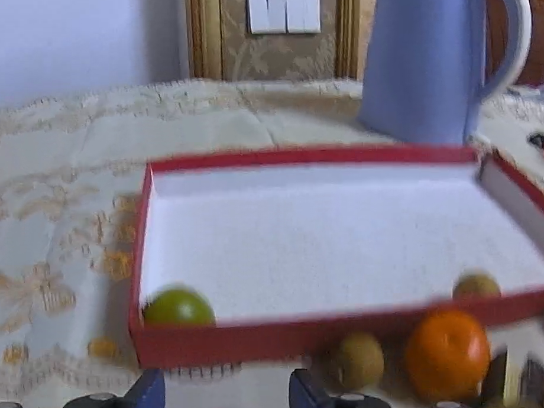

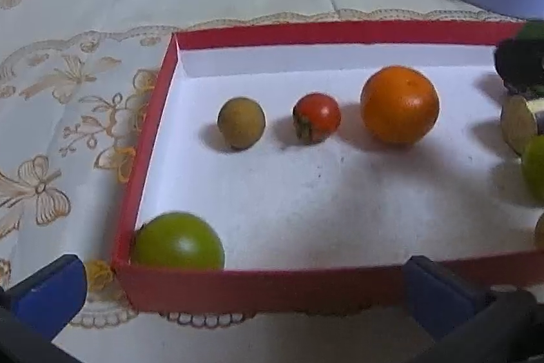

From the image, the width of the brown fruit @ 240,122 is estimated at 0.026 metres.
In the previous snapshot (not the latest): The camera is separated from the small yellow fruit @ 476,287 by 0.221 metres.
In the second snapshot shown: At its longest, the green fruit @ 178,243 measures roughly 0.034 metres.
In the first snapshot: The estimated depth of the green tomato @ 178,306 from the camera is 0.209 metres.
